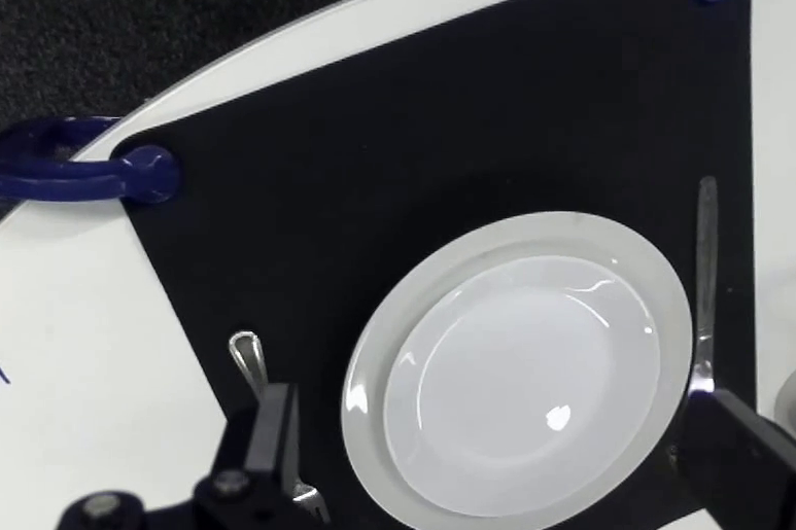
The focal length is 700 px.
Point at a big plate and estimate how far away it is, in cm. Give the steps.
Location: (372, 439)
Edge pixels: (359, 481), (674, 271)
Span in the image = sqrt((674 - 359)^2 + (481 - 271)^2) = 379 px
Actual span ≈ 23.8 cm
Depth = focal length * actual span / span in the image = 700 * 23.8 / 379 = 44.0 cm
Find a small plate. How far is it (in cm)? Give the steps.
Location: (523, 386)
Edge pixels: (360, 481), (674, 272)
Span in the image = sqrt((674 - 360)^2 + (481 - 272)^2) = 377 px
Actual span ≈ 23.7 cm
Depth = focal length * actual span / span in the image = 700 * 23.7 / 377 = 44.0 cm
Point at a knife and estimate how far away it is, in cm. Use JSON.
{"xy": [707, 252], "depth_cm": 46.7}
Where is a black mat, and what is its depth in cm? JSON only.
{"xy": [419, 140], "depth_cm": 39.3}
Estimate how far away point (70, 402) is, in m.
0.416
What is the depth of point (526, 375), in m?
0.467
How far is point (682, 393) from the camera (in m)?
0.512
